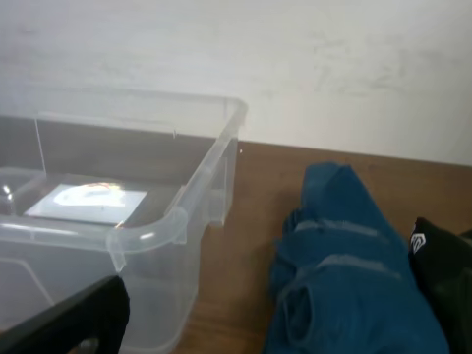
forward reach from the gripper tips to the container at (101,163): 13.7 inches.
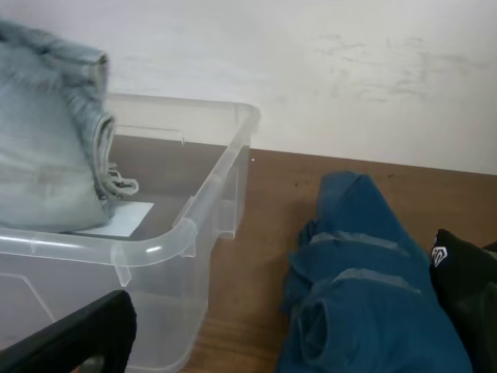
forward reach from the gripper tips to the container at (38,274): 3.4 inches.
